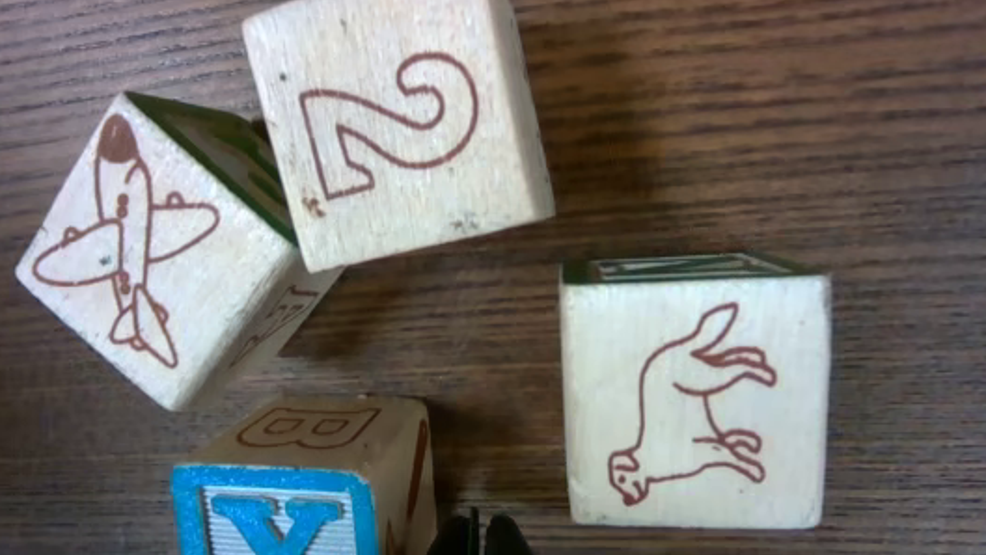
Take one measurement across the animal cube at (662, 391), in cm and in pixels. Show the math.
Real size ≈ 2.9 cm
Edge pixels: (565, 391), (826, 391)
Size in the image = 826 - 565 = 261 px
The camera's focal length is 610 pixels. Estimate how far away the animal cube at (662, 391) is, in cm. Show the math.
Distance from the camera = focal length · real size / size in the image = 610 · 2.9 / 261 = 6.8 cm
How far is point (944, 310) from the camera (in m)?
0.09
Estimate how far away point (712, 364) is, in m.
0.07
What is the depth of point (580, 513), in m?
0.07
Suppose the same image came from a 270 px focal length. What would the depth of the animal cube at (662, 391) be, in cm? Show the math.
Distance from the camera = focal length · real size / size in the image = 270 · 2.9 / 261 = 3.0 cm
